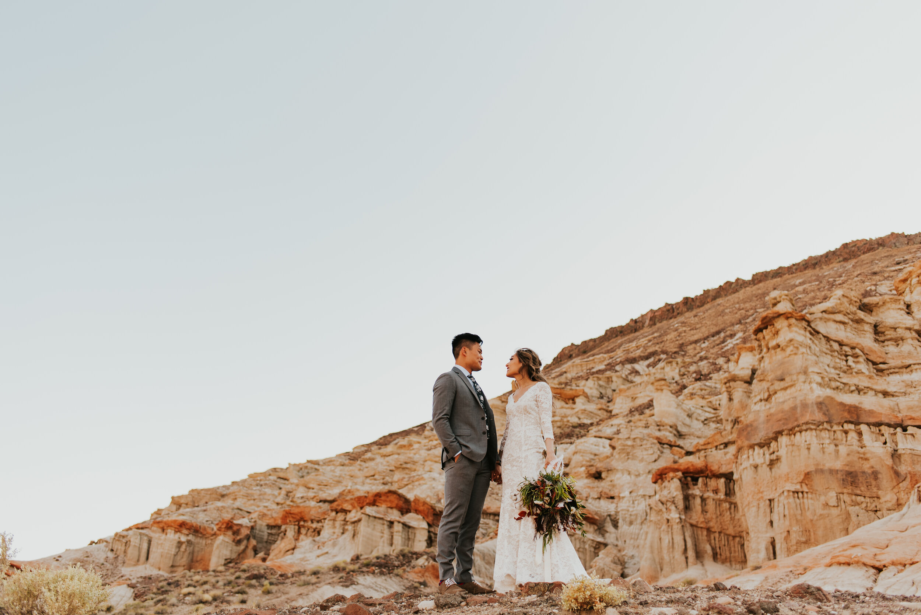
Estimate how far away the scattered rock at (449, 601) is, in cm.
557.4
